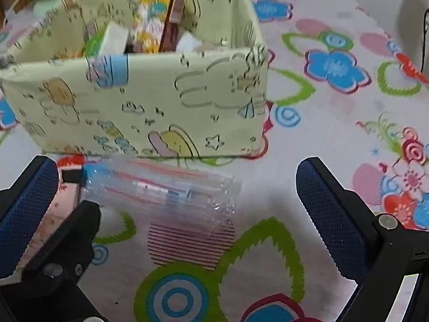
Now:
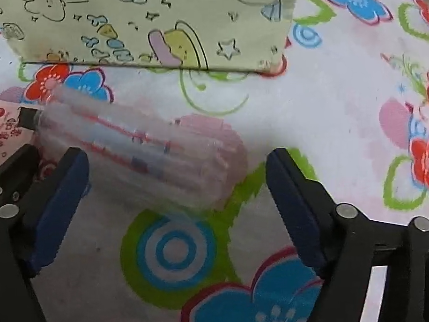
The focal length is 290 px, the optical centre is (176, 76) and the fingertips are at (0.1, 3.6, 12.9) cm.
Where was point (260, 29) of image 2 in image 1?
[239, 125]
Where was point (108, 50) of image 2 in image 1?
[117, 146]
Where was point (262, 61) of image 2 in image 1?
[243, 149]
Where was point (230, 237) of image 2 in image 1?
[219, 291]
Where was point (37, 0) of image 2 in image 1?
[55, 108]
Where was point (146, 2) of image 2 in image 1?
[144, 112]
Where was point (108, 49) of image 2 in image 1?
[116, 146]
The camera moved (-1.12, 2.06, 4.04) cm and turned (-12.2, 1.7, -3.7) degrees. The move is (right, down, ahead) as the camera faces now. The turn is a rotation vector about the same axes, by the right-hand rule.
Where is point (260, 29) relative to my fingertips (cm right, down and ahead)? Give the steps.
In image 1: (239, 125)
Lens distortion: too large to triangulate
Depth ≈ 15.6 cm
Right of the camera ≈ 4.7 cm
Down from the camera ≈ -2.6 cm
Offset = (right, down, depth) - fingertips = (4.7, -2.6, 15.6) - (0.1, 3.6, 12.9) = (4.6, -6.2, 2.7) cm
Would closing now pinch that exact spot? no
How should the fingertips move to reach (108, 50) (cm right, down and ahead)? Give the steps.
In image 1: (117, 146)
Lens distortion: too large to triangulate
Depth ≈ 18.1 cm
Right of the camera = (x - centre x) × depth / focal length = (108 - 176) × 18.1 / 290 = -4.2 cm
Down from the camera = (y - centre y) × depth / focal length = (50 - 76) × 18.1 / 290 = -1.6 cm
Offset = (right, down, depth) - fingertips = (-4.2, -1.6, 18.1) - (0.1, 3.6, 12.9) = (-4.3, -5.2, 5.2) cm
Would closing now pinch that exact spot? no
